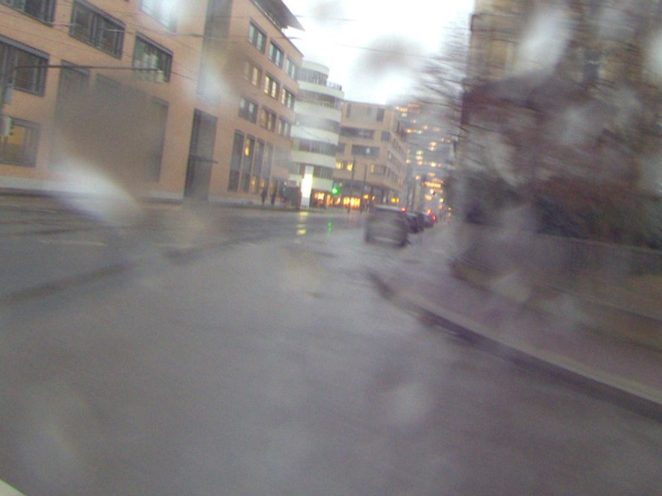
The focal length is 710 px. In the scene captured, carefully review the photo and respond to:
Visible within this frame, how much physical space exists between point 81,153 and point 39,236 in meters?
29.5

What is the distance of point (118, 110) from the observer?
150ft

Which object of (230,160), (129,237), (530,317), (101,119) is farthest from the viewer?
(230,160)

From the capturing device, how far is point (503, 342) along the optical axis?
29.1 feet

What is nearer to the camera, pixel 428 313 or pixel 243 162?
pixel 428 313

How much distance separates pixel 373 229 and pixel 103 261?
63.9ft

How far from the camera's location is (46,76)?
38001mm

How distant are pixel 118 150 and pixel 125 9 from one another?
843 cm

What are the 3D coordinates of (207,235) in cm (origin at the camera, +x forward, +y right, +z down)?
(2124, -353, -37)

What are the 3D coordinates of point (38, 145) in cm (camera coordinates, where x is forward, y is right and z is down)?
(3826, -1497, -517)

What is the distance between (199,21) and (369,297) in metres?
48.8

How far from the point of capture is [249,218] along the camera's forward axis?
3589cm

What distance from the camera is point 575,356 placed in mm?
8240

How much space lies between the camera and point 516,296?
492 inches

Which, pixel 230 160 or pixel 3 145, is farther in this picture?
pixel 230 160

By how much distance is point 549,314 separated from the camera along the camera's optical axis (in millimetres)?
11079

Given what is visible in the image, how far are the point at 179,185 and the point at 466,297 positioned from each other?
4731cm

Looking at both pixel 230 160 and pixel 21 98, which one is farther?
pixel 230 160

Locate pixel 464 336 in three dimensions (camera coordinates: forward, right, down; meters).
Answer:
(9.51, 1.80, 1.15)

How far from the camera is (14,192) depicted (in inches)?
1298

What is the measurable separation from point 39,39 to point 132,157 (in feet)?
42.9

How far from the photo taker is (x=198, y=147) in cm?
6400

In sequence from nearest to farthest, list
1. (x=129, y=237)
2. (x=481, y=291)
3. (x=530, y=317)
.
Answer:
(x=530, y=317), (x=481, y=291), (x=129, y=237)
